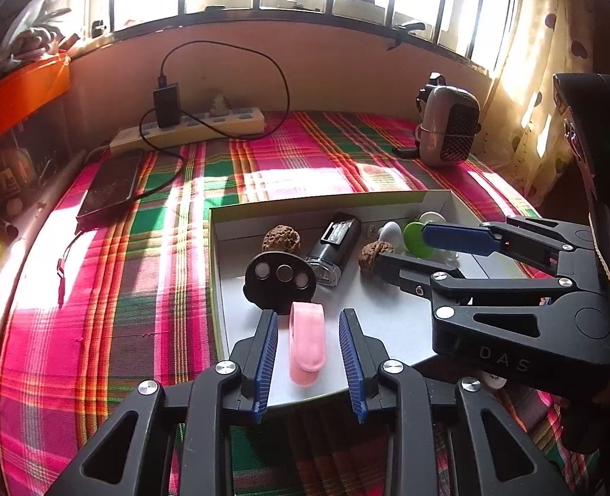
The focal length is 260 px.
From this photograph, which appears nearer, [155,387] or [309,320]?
[155,387]

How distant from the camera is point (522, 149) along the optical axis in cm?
56.1

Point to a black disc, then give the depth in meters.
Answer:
(280, 279), 0.162 meters

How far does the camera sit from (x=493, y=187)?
0.365 metres

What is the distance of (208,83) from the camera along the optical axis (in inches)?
15.61

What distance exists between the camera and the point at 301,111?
0.488 metres

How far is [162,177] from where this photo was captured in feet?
0.928

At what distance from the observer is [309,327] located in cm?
14.0

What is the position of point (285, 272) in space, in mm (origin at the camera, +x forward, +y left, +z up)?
(163, 12, -15)

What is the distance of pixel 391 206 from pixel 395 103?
1.444ft

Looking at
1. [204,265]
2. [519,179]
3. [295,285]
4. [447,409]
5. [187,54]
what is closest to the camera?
[447,409]

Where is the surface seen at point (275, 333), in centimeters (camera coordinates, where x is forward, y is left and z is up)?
(10.9, 1.3, -3.7)

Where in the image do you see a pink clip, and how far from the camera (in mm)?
(307, 347), 131 mm

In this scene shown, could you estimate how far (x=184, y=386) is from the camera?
71 millimetres

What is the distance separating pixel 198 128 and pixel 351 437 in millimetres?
412

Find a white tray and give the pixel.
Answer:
(219, 285)

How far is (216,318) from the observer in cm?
13.0

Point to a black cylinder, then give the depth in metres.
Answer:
[336, 247], 0.190 metres

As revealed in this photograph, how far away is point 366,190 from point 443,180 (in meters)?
0.149

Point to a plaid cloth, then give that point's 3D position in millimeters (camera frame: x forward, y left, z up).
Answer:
(137, 267), at (187, 140, -16)

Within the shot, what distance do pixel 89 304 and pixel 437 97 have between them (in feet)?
1.532

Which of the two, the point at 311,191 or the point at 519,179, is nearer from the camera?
the point at 311,191
